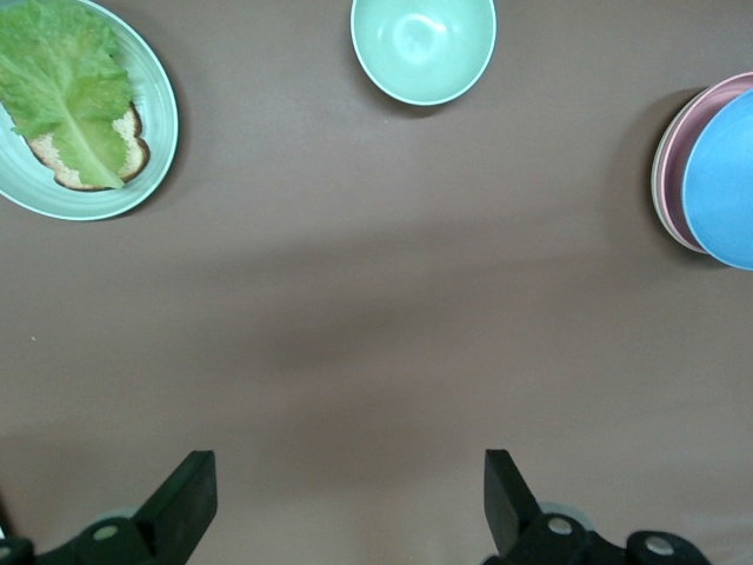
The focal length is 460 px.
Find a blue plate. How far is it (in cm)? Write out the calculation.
Position in the image: (718, 183)
Endpoints: (717, 113), (717, 259)
Apparent size = 259 − 113 = 146 px
Physical size ≈ 15.5 cm
Depth = focal length × physical size ÷ apparent size = 460 × 15.5 ÷ 146 = 48.8 cm
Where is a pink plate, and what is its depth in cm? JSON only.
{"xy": [680, 135], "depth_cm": 48.8}
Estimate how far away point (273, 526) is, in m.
0.581
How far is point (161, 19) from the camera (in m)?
0.429
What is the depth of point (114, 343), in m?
0.499
